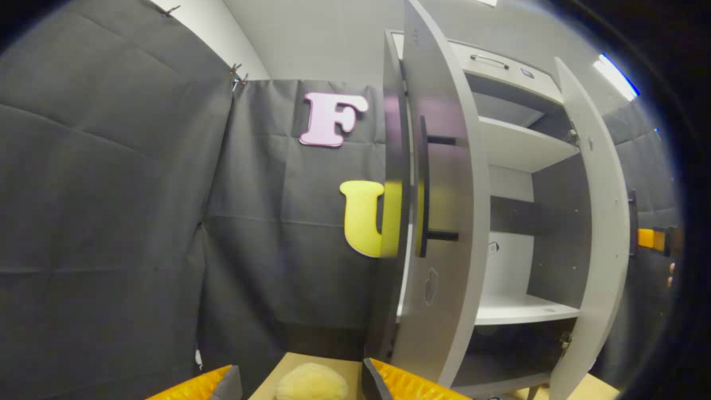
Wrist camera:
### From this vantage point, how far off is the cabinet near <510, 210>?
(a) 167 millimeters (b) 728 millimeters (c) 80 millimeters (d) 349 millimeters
(b)

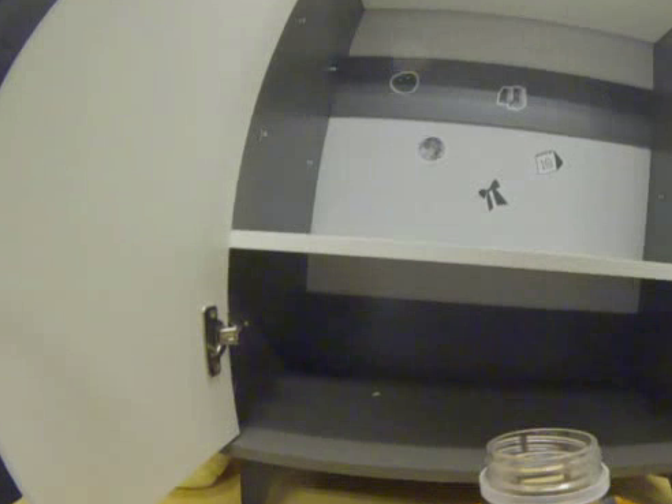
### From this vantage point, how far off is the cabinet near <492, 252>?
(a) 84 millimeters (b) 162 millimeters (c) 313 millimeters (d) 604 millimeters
(c)

